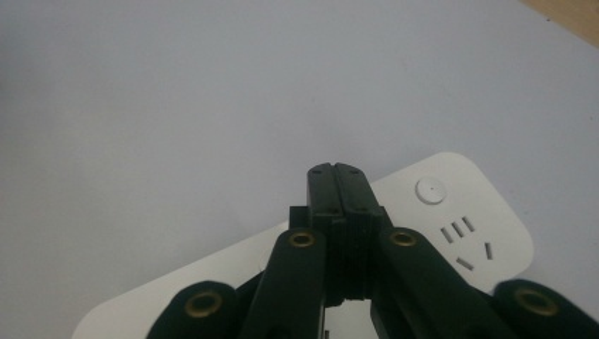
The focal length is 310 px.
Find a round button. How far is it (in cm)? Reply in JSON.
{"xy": [430, 191], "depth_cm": 14.8}
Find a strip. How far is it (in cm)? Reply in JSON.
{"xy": [459, 233], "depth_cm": 14.0}
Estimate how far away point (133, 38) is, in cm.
24.1
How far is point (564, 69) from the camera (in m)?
0.228
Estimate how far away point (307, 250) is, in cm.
6.8
